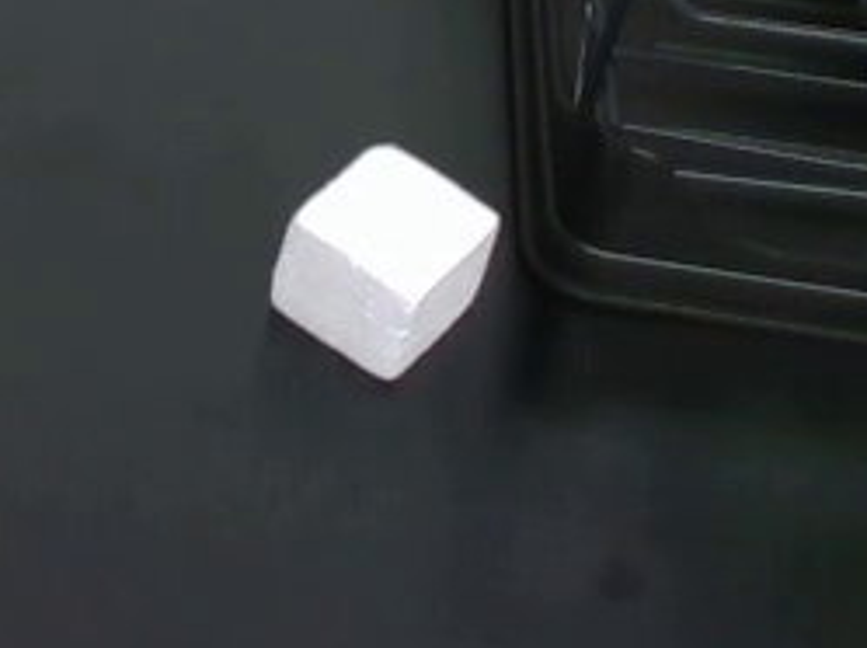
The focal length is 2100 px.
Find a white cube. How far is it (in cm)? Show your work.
Pixel: (384, 256)
Edges: (324, 342), (440, 177)
Apparent size = √((440 − 324)² + (342 − 177)²) = 202 px
True size ≈ 4.5 cm
Distance from the camera = focal length × true size / apparent size = 2100 × 4.5 / 202 = 46.8 cm
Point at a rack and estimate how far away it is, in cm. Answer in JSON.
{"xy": [750, 151], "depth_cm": 48.8}
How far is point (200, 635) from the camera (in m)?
0.402
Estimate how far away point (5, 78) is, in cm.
52.3
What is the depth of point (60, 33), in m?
0.540
